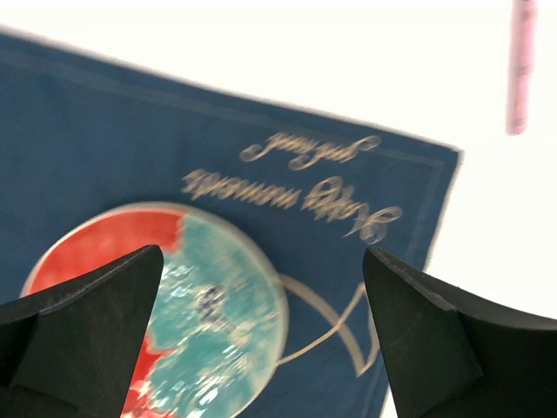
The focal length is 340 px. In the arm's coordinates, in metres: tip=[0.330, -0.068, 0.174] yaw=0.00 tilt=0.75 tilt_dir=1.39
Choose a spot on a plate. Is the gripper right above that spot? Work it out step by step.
Plate: pixel (166, 305)
Going straight down, the gripper lands at: (240, 208)
Error right in the picture ≈ -0.065 m
Error up in the picture ≈ -0.085 m
Picture right, in the arm's axes = (cos(yaw), sin(yaw)) = (cos(0.00), sin(0.00)) = (1.000, 0.000)
Picture up, in the arm's axes = (-sin(yaw), cos(yaw)) = (0.000, 1.000)
Move = error right × picture right + error up × picture up = -0.065 × (1.000, 0.000) + (-0.085) × (0.000, 1.000) = (-0.065, -0.085) m
Target = tip + move = (0.330, -0.068) + (-0.065, -0.085) = (0.265, -0.153) m
Length of the move = √((-0.065)² + (-0.085)²) = 0.107 m
Lined up (within 0.02 m)? 0.107 ≥ 0.02, so no
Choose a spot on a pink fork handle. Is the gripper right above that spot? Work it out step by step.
Pink fork handle: pixel (521, 70)
Going straight down, the gripper lands at: (240, 208)
Error right in the picture ≈ 0.261 m
Error up in the picture ≈ 0.126 m
Picture right, in the arm's axes = (cos(yaw), sin(yaw)) = (cos(0.00), sin(0.00)) = (1.000, 0.000)
Picture up, in the arm's axes = (-sin(yaw), cos(yaw)) = (0.000, 1.000)
Move = error right × picture right + error up × picture up = 0.261 × (1.000, 0.000) + 0.126 × (0.000, 1.000) = (0.261, 0.126) m
Target = tip + move = (0.330, -0.068) + (0.261, 0.126) = (0.591, 0.058) m
Length of the move = √(0.261² + 0.126²) = 0.290 m
Lined up (within 0.02 m)? 0.290 ≥ 0.02, so no
